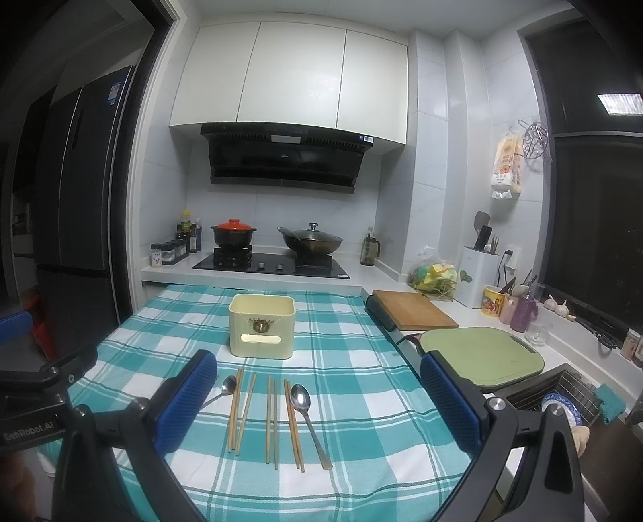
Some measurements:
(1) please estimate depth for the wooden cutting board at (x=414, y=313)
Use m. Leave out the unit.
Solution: 0.761
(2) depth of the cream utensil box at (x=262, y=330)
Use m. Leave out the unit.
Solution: 0.563
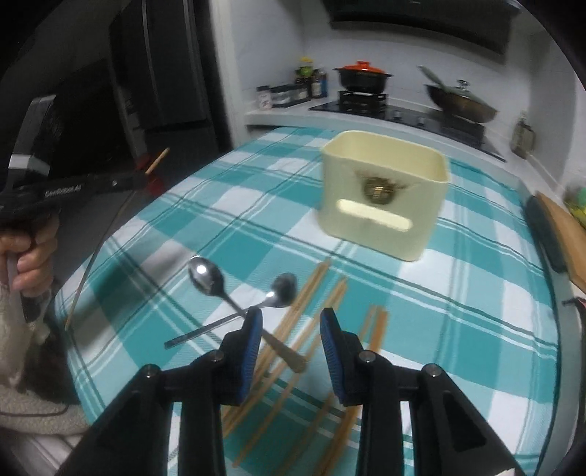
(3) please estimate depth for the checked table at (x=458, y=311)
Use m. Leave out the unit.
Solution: 0.213
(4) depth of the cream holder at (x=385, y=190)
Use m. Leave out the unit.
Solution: 0.227
